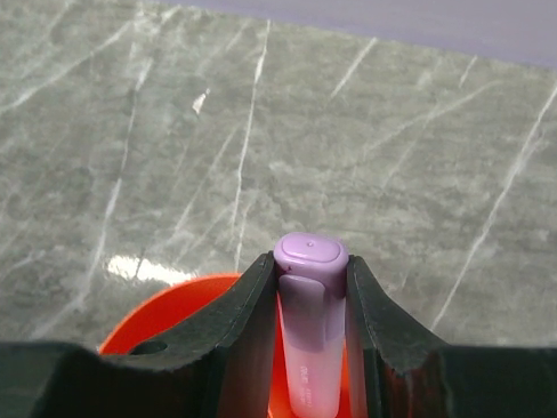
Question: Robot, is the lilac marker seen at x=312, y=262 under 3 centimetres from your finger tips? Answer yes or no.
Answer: yes

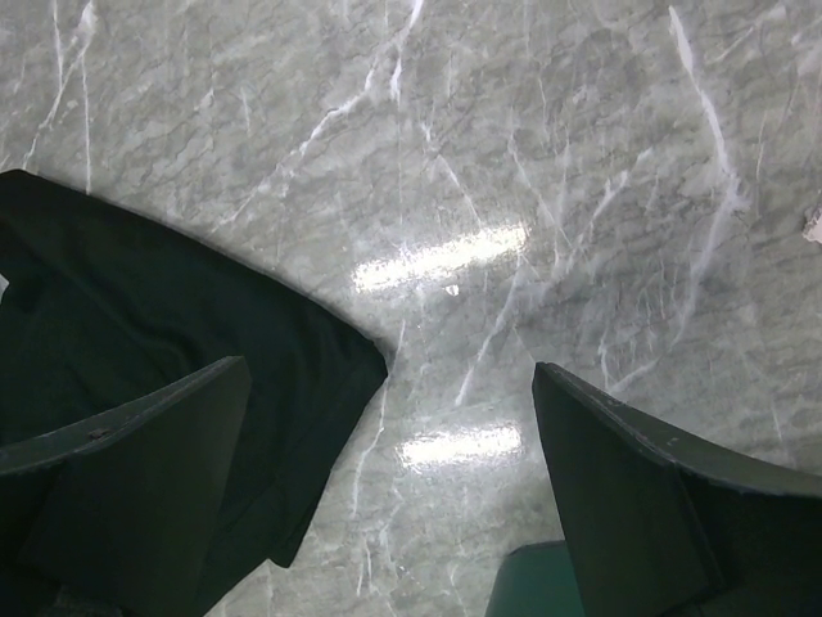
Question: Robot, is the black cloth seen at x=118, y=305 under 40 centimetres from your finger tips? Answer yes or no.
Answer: yes

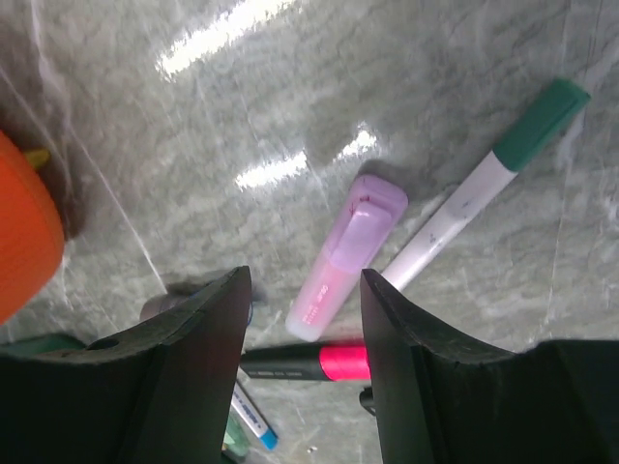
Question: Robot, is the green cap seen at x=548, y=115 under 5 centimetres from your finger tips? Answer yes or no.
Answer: no

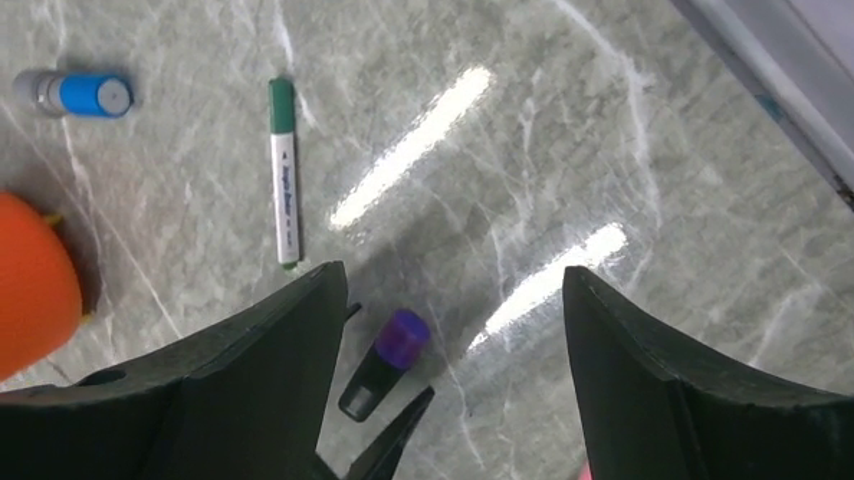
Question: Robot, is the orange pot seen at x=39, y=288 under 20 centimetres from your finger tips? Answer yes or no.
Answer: no

